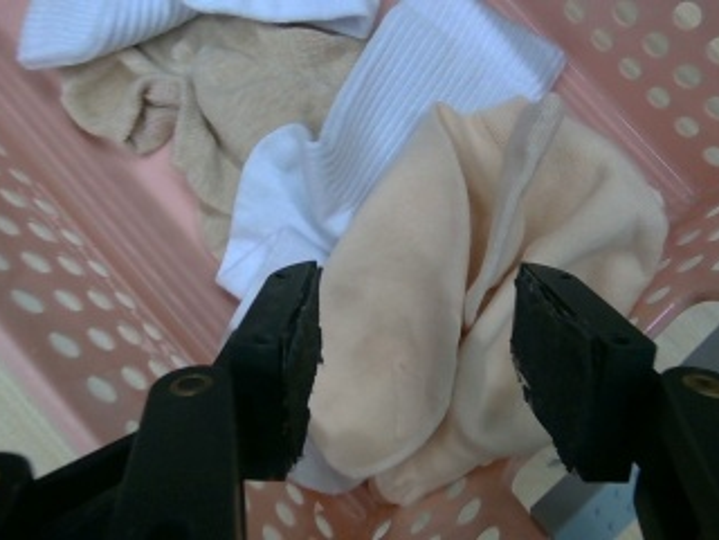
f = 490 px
Q: Camera-to-point <612, 248> range?
A: 151 millimetres
Q: Give me the depth of point <149, 379>.
A: 147 millimetres
Q: For this image, is the camera closer to point <407, 46> or not, when compared with point <463, 376>? Answer yes or no.
A: no
Q: what is distance between point <369, 237> and point <407, 46>
A: 80 millimetres
Q: Please report the distance between the lens and point <448, 408>.
A: 152 millimetres
Q: Please report the distance between the lens and point <369, 237>.
A: 156 millimetres
Q: Tell me the distance between point <463, 376> and point <612, 248>.
A: 62 millimetres
